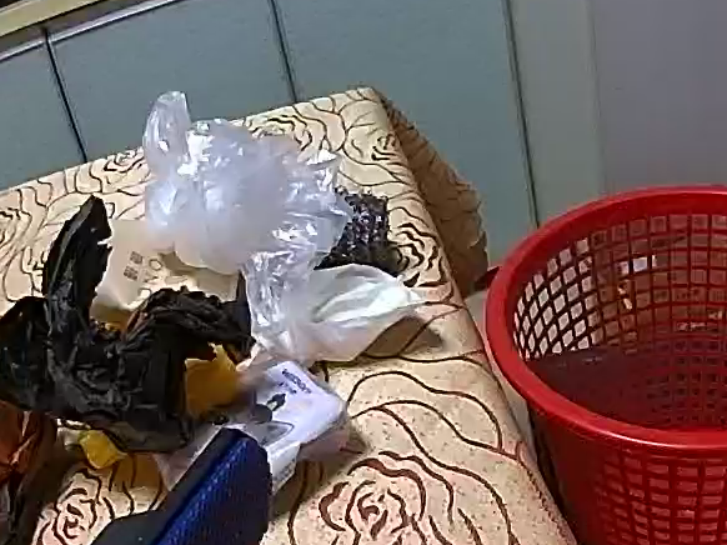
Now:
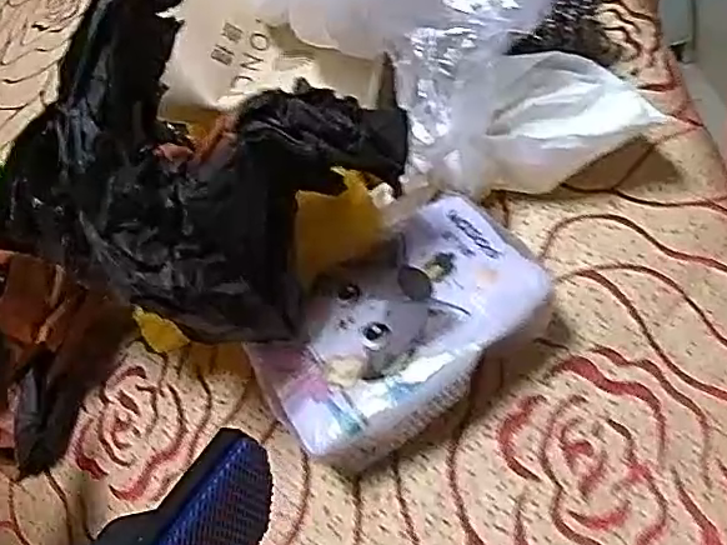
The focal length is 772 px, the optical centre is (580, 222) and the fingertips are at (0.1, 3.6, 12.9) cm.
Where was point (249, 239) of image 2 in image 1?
[156, 383]
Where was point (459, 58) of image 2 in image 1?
[284, 271]
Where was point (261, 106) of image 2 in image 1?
[161, 298]
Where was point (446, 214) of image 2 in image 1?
[281, 371]
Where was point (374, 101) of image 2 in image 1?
[231, 299]
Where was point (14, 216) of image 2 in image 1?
out of view
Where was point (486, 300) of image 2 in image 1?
[303, 419]
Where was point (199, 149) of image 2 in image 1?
[123, 326]
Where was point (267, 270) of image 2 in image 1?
[168, 404]
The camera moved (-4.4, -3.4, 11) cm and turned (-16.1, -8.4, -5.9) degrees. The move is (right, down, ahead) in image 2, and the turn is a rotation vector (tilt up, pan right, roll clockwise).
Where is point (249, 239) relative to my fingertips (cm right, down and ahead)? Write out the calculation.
Match in image 1: (156, 383)
Lens distortion: too large to triangulate
Estimated depth: about 16.0 cm
Right of the camera: about -7.3 cm
Down from the camera: about 0.4 cm
From the fingertips = (right, down, depth) - fingertips = (-7.3, 0.4, 16.0) - (0.1, 3.6, 12.9) = (-7.4, -3.2, 3.1) cm
Would closing now pinch that exact spot? no
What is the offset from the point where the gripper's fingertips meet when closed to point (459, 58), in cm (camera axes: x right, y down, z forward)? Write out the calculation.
Match in image 1: (284, 271)
Lens distortion: too large to triangulate
Estimated depth: about 22.0 cm
Right of the camera = (x - centre x) * depth / focal length = (459 - 580) * 22.0 / 772 = -3.4 cm
Down from the camera = (y - centre y) * depth / focal length = (58 - 222) * 22.0 / 772 = -4.7 cm
From the fingertips = (right, down, depth) - fingertips = (-3.4, -4.7, 22.0) - (0.1, 3.6, 12.9) = (-3.5, -8.3, 9.1) cm
Would closing now pinch that exact spot? no
